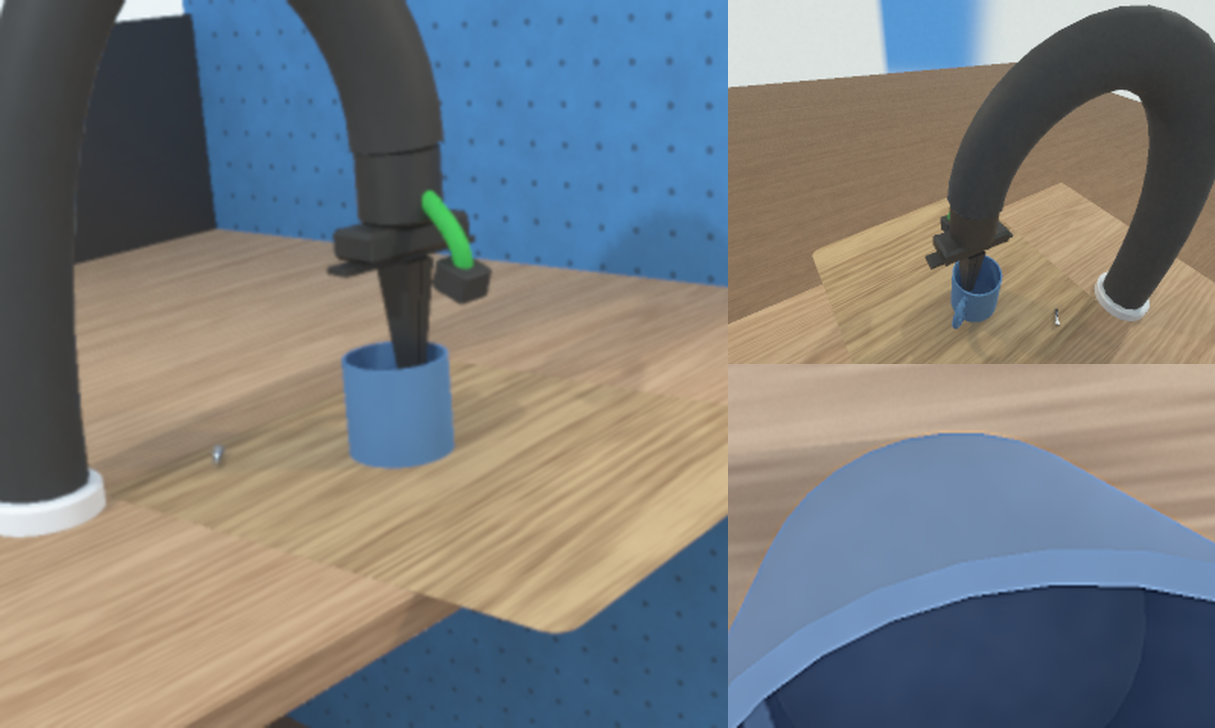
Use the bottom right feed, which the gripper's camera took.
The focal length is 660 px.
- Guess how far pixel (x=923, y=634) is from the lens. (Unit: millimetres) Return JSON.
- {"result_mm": 133}
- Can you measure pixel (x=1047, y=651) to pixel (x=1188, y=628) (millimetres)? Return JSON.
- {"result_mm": 29}
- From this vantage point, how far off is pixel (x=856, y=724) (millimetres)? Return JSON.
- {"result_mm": 137}
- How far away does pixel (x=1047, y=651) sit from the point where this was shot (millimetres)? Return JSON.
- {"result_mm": 138}
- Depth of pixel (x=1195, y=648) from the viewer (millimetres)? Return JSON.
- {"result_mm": 118}
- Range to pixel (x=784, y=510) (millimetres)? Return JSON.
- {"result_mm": 126}
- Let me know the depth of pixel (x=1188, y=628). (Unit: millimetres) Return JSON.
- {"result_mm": 119}
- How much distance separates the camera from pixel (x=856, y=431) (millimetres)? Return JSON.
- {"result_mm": 124}
